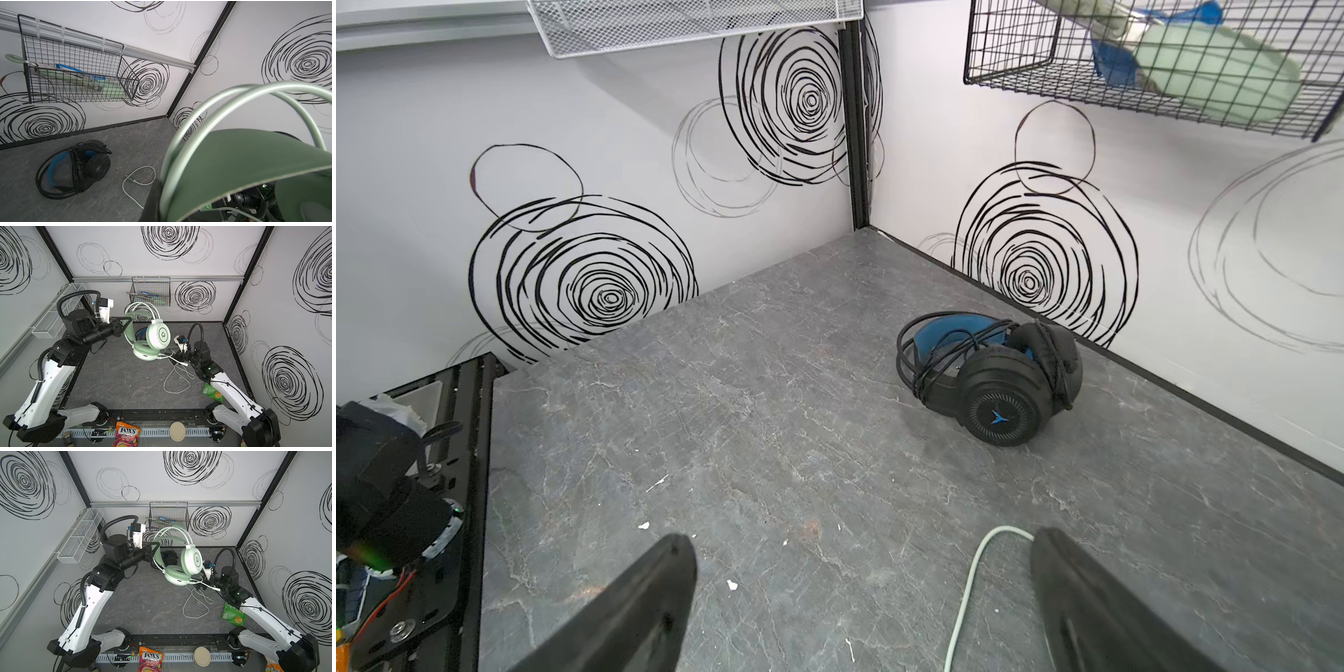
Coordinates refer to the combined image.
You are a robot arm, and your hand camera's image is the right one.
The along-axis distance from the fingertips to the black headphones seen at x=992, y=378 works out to 25 cm.
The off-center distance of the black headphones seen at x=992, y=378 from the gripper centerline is 14 cm right.
